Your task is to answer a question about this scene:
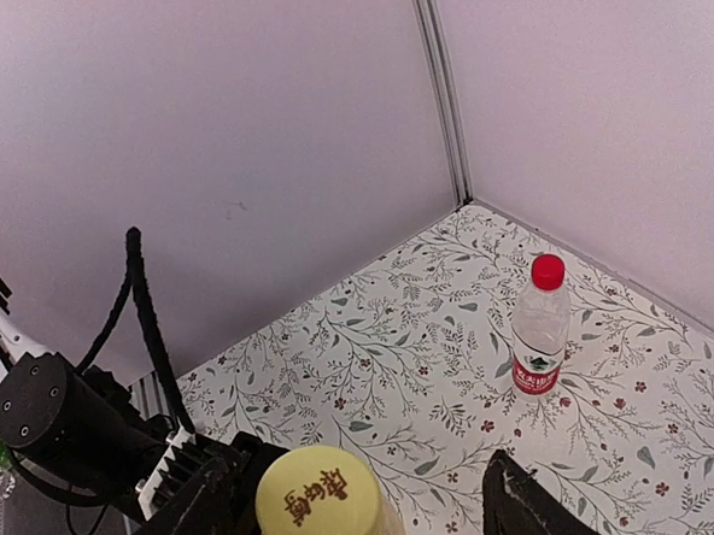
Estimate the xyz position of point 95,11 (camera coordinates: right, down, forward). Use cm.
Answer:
(-36.2, -35.7, 41.4)

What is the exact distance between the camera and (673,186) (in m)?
0.428

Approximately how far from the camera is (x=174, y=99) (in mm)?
535

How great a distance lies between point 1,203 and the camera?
1.492ft

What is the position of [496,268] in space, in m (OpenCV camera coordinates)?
(0.239, 0.001, 0.679)

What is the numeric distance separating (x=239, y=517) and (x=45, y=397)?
0.373 feet

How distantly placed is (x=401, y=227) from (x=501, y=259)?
24.4 centimetres

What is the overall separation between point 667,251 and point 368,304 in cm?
49.4

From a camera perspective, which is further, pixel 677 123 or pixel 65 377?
pixel 677 123

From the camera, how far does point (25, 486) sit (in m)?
0.543

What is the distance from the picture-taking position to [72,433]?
6.18 inches

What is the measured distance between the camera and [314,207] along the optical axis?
2.428ft

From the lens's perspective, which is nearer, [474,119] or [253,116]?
[253,116]

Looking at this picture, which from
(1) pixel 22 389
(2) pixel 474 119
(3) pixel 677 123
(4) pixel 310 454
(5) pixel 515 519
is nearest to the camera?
(5) pixel 515 519

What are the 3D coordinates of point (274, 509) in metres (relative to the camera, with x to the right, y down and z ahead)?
(-0.018, 0.054, 0.080)

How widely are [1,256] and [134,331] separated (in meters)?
0.279

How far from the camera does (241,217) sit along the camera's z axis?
2.225 ft

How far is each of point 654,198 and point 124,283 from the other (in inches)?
30.84

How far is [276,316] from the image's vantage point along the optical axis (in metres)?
0.807

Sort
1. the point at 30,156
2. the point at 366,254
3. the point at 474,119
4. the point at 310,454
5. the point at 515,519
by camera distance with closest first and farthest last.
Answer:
the point at 515,519
the point at 310,454
the point at 30,156
the point at 474,119
the point at 366,254

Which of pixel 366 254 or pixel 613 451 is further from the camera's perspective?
pixel 366 254

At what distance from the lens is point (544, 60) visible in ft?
1.691

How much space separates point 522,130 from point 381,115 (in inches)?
10.07
